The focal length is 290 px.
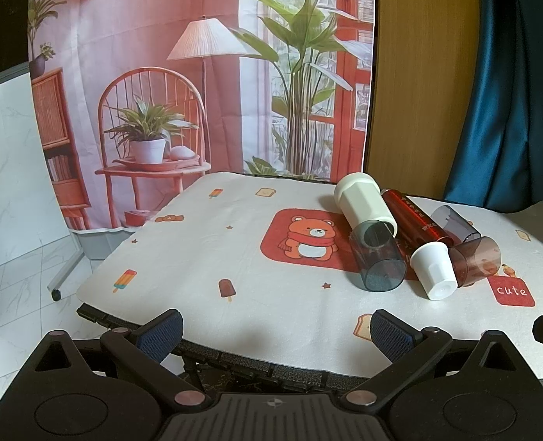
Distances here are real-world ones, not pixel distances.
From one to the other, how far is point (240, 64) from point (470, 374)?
2.848 feet

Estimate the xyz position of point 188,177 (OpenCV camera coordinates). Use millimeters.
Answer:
(-278, -145, 947)

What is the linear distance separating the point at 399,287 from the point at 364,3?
0.76 meters

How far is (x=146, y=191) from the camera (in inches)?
38.85

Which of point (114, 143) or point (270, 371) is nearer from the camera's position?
point (270, 371)

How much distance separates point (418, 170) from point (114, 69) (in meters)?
0.98

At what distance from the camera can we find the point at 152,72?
30.17 inches

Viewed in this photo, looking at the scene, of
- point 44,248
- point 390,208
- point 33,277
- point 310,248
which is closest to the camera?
point 310,248

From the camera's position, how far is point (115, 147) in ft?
2.95

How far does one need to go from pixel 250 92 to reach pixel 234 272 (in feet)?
1.94

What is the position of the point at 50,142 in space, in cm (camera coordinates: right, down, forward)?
(-86.3, -32.5, 87.4)

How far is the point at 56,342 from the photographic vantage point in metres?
0.07

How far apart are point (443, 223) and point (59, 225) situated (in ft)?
5.76

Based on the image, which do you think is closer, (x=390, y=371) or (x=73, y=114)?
(x=390, y=371)

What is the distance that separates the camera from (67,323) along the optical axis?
879mm

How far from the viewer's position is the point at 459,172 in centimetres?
60.8

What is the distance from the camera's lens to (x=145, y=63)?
75.1cm

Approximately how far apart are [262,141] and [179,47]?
1.298ft

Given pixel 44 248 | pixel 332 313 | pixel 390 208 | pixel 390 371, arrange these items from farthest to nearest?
pixel 44 248, pixel 390 208, pixel 332 313, pixel 390 371

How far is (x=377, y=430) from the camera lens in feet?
0.15

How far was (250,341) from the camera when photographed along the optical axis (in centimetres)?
31.7

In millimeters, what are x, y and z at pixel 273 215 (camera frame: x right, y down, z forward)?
(4, -9, 569)

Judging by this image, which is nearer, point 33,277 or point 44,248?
point 33,277
